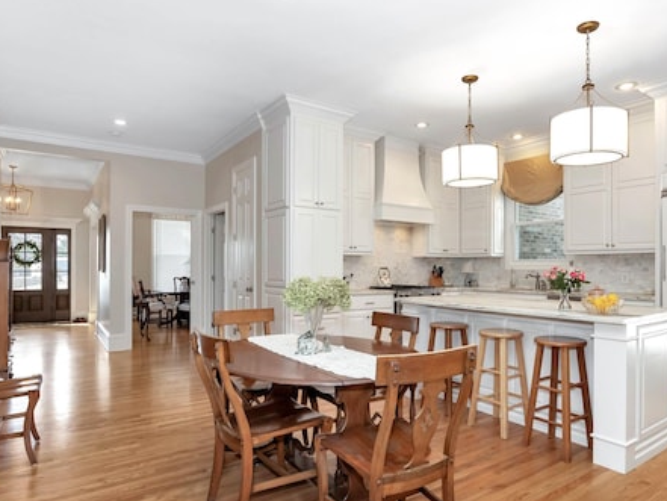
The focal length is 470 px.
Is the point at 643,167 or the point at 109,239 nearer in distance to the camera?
the point at 643,167

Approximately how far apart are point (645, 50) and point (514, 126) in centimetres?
191

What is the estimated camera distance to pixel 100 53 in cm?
384

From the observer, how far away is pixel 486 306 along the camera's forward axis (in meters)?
3.31

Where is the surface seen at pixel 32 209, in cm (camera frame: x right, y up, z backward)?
(-575, 77, -959)

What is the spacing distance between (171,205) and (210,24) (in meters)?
4.04

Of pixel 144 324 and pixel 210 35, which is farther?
pixel 144 324

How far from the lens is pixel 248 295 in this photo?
5.54 meters

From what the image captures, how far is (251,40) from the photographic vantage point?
11.5 feet

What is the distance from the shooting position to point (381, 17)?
10.2 feet

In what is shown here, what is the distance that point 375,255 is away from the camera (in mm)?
6174

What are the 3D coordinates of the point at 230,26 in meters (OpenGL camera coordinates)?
(-0.69, 1.52, -3.32)

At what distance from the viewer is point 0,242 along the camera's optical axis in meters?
4.21

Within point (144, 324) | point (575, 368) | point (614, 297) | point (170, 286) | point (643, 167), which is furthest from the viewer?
point (170, 286)

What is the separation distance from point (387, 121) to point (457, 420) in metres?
4.14

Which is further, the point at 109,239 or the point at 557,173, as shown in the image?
the point at 109,239

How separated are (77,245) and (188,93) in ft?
22.8

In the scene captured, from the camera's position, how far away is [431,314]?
4.14m

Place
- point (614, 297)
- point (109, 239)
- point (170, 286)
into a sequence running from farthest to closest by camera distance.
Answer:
point (170, 286), point (109, 239), point (614, 297)

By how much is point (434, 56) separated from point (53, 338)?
7.53m

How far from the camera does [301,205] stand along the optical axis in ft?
15.5

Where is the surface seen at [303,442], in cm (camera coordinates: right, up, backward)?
(-20, -134, -325)

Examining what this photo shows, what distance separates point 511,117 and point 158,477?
463cm
